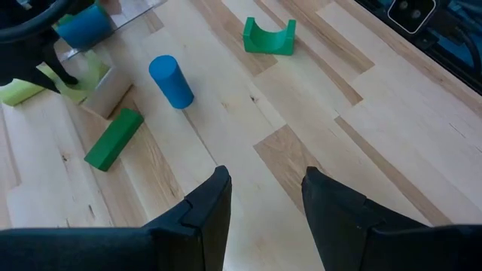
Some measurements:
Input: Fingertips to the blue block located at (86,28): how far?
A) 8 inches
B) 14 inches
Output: B
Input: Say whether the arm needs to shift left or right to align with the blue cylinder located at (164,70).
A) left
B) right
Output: A
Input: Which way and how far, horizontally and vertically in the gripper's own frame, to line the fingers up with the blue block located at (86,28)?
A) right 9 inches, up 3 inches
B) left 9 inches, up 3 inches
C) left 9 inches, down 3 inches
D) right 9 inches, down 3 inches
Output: B
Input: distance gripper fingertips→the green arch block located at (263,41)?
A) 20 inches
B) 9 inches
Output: B
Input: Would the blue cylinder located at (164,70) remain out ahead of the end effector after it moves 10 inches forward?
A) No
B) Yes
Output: A
